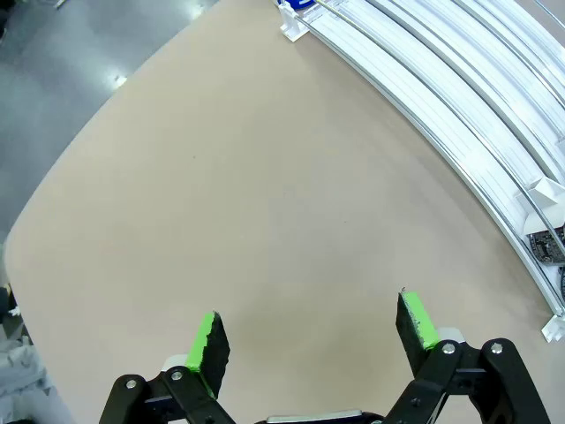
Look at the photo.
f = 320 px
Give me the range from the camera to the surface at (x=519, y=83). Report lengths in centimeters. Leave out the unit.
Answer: 21.8
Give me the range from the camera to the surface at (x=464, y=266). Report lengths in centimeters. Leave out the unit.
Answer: 22.2
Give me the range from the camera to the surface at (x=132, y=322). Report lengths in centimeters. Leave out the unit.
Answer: 27.7
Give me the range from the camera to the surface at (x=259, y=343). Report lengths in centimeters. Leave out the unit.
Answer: 24.9
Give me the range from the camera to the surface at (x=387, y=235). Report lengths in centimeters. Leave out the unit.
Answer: 23.8
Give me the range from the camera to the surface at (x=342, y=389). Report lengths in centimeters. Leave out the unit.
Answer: 23.1
